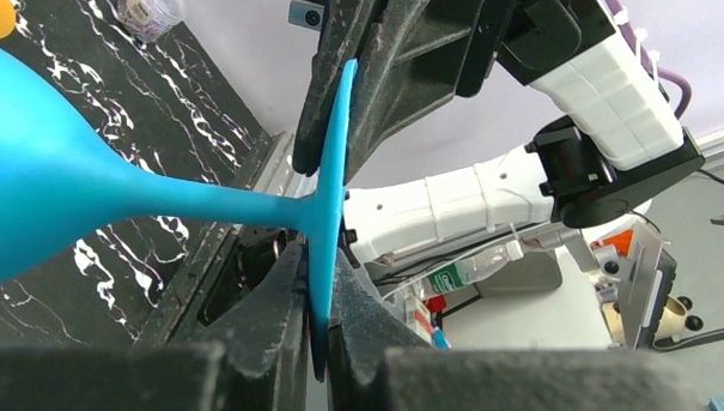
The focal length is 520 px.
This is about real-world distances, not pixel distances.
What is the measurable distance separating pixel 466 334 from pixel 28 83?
3182 millimetres

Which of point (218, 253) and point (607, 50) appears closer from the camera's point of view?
point (607, 50)

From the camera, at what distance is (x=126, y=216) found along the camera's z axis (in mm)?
122

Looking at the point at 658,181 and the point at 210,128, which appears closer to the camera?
the point at 658,181

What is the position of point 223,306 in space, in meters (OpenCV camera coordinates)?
(-0.146, 0.105, 0.537)

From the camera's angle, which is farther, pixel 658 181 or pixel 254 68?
pixel 254 68

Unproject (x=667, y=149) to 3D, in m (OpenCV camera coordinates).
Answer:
(0.241, -0.045, 0.426)

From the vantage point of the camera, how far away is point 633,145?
0.419 meters

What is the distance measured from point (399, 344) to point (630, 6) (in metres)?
0.698

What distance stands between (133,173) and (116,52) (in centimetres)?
48.8

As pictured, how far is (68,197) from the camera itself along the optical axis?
112mm

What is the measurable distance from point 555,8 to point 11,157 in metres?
0.248

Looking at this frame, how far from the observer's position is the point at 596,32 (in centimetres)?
29.8

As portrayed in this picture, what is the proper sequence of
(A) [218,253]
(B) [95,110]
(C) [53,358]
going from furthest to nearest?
(A) [218,253] → (B) [95,110] → (C) [53,358]

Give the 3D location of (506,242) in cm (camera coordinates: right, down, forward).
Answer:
(24.3, 6.2, 89.7)

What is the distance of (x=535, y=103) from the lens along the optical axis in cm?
74.9

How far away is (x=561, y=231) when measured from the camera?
0.828 meters

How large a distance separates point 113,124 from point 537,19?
0.405 meters

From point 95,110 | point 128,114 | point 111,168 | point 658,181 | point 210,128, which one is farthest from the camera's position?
point 210,128

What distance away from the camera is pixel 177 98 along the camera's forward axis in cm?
59.9

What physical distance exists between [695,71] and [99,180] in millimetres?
765

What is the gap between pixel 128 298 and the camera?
1.425 feet

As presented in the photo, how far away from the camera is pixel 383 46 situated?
13.1 centimetres
